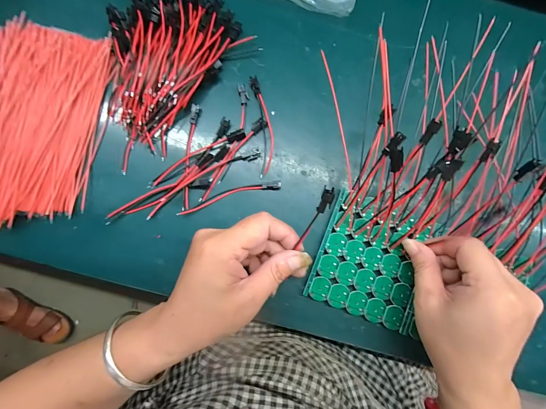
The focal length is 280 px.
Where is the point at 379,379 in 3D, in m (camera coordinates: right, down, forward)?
(0.135, 0.221, 0.349)

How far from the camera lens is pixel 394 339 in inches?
10.31

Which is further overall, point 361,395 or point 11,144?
point 361,395

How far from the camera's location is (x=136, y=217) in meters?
0.26

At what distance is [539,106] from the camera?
11.67 inches

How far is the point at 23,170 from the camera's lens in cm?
25.1

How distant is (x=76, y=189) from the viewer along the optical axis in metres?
0.26

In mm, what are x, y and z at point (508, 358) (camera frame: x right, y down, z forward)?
(164, 107, 192)

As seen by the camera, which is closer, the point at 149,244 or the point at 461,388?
the point at 461,388

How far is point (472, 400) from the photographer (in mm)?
196

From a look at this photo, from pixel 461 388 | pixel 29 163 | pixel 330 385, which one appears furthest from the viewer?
pixel 330 385

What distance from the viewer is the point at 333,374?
0.31 metres

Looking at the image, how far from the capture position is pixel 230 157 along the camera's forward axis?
0.895 feet

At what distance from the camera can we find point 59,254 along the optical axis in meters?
0.26

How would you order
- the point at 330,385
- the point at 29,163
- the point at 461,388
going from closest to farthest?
the point at 461,388, the point at 29,163, the point at 330,385

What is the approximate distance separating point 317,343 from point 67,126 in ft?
1.18

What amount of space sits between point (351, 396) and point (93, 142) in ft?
1.25

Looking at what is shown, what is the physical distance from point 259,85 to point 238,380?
1.005ft

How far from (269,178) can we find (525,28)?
327mm

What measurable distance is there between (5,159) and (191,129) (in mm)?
168

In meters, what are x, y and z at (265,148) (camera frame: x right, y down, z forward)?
(-0.007, -0.056, 0.275)

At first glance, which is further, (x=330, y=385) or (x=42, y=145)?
(x=330, y=385)
